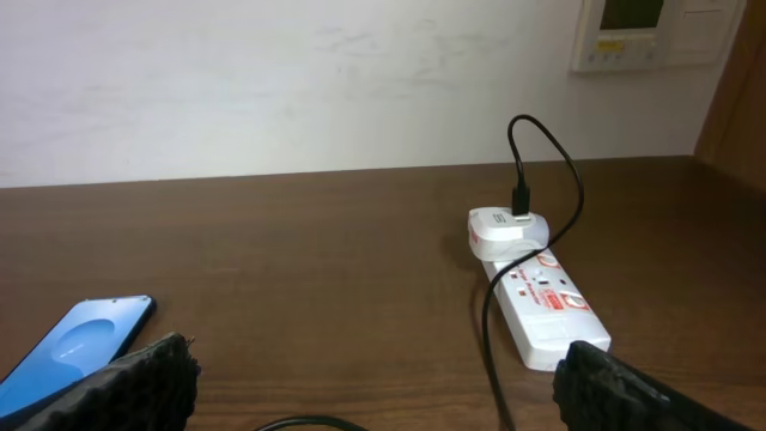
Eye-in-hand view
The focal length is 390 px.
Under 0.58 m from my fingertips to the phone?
Yep.
